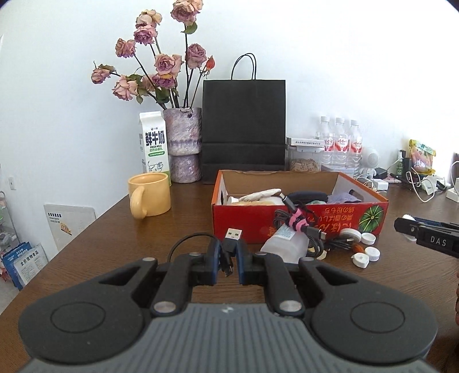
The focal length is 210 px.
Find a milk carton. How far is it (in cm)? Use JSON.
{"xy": [153, 140], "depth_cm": 59.2}
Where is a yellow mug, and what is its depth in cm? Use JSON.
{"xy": [149, 189], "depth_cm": 43.1}
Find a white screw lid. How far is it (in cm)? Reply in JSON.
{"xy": [361, 259], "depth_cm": 27.0}
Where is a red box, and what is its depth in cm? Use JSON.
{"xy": [365, 217], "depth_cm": 32.9}
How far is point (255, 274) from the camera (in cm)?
9.4
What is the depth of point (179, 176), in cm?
68.8
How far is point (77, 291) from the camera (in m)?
0.06
